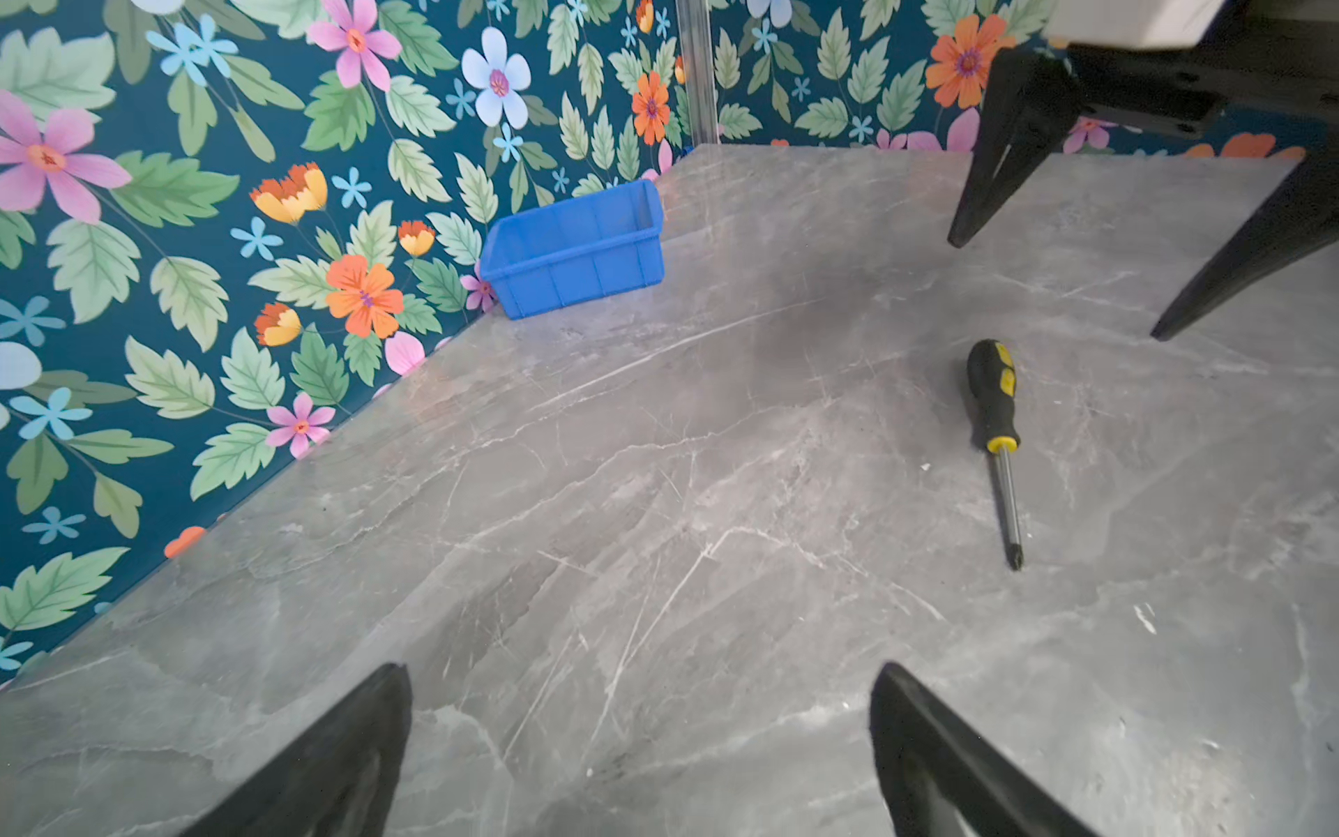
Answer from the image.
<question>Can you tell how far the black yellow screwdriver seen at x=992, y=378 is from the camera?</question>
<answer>31.1cm.</answer>
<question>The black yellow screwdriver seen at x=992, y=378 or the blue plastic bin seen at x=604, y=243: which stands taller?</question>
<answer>The blue plastic bin.</answer>
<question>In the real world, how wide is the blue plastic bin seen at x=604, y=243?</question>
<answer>19.6cm.</answer>
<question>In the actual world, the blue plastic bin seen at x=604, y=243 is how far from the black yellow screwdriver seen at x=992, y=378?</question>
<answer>35.5cm.</answer>
